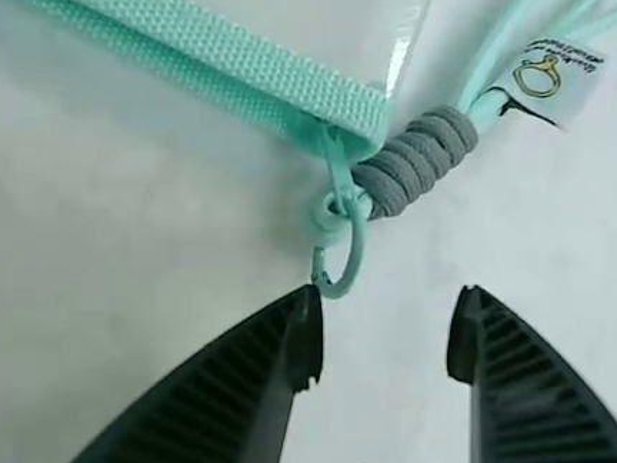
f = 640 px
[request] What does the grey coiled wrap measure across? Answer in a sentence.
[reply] The physical width of the grey coiled wrap comes out to 1.6 centimetres.
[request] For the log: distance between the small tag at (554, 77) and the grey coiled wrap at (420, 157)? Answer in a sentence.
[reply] Measured point to point, the small tag and the grey coiled wrap are 5.2 centimetres apart.
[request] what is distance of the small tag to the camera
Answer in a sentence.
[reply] From where the picture was taken, the small tag is about 18.7 centimetres away.
